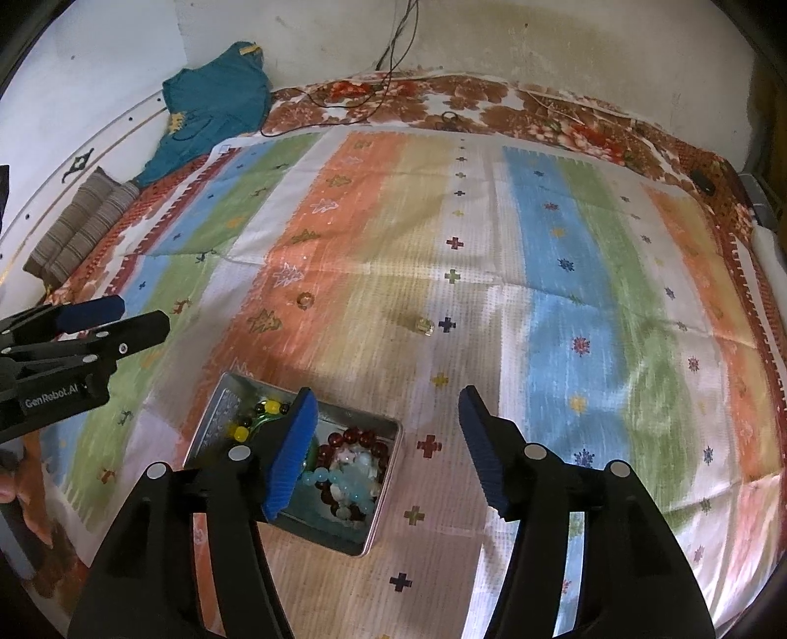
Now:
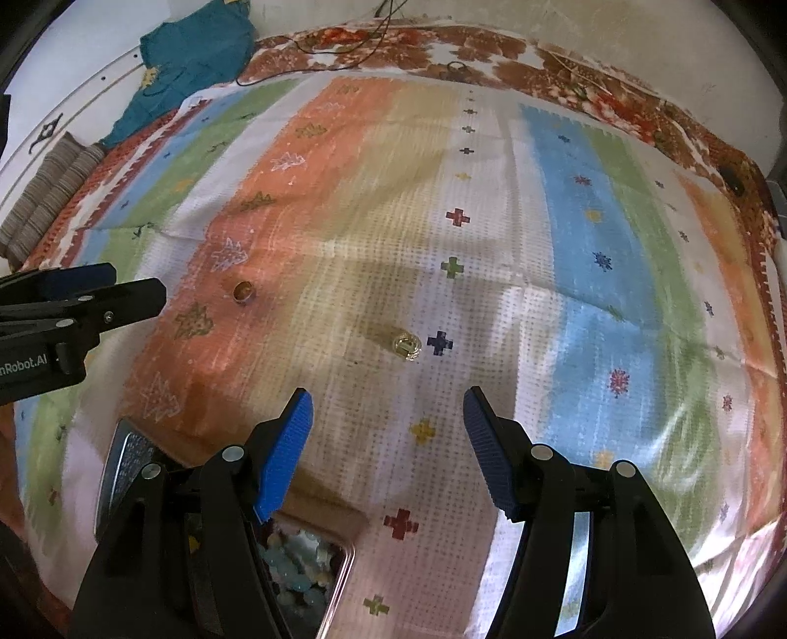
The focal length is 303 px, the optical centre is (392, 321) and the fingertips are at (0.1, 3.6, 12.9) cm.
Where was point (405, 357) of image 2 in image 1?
[424, 334]
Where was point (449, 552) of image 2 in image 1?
[466, 462]
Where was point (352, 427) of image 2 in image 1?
[392, 380]
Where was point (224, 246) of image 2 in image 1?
[283, 268]
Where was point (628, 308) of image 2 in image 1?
[587, 296]
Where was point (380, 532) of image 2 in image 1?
[415, 454]
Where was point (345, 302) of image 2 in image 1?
[381, 302]
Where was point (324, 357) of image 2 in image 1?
[370, 337]
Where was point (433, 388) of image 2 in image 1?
[445, 352]
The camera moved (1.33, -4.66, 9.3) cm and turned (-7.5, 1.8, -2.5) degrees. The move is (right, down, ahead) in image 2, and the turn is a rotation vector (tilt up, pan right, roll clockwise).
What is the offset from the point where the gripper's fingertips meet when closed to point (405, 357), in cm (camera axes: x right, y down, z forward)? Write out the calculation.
Match in image 1: (424, 334)
Lens distortion: small
Corrected for the turn = (424, 334) rotated by (7.5, -1.8, 2.5) degrees = (415, 295)
Disparity in y = 295 - 357 = -62 px
Pixels from centre = 295 - 321 = -26 px
Depth = (focal length × move down - pixels from centre × move ahead) / disparity = (303 × (-4.66) - (-26) × 9.3) / (-62) = (-1411.98 - (-241.8)) / (-62) = -1170.18 / (-62) = 18.9 cm
Right of the camera = (x - centre x) × depth / focal length = (405 - 392) × 18.9 / 303 = 0.8 cm
Down from the camera = (y - centre y) × depth / focal length = (357 - 321) × 18.9 / 303 = 2.2 cm
Offset = (right, down, depth) - fingertips = (0.8, 2.2, 18.9) - (0.1, 3.6, 12.9) = (0.7, -1.4, 6.0) cm
If I closed now, would that point be between the fingertips? no
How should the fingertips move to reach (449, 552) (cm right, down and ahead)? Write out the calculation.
Match in image 1: (466, 462)
Lens distortion: too large to triangulate
Depth by eye ≈ 13.0 cm
Right of the camera ≈ 3.2 cm
Down from the camera ≈ 12.8 cm
Offset = (right, down, depth) - fingertips = (3.2, 12.8, 13.0) - (0.1, 3.6, 12.9) = (3.1, 9.2, 0.1) cm
If I closed now, would that point be between the fingertips? no
